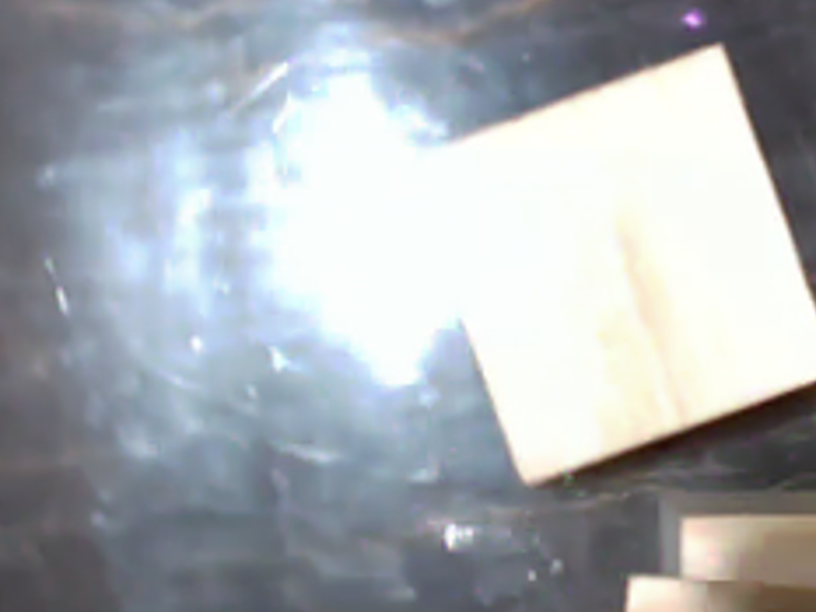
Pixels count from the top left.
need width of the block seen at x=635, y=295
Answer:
5.8 centimetres
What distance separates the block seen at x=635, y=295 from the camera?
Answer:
27.3 centimetres
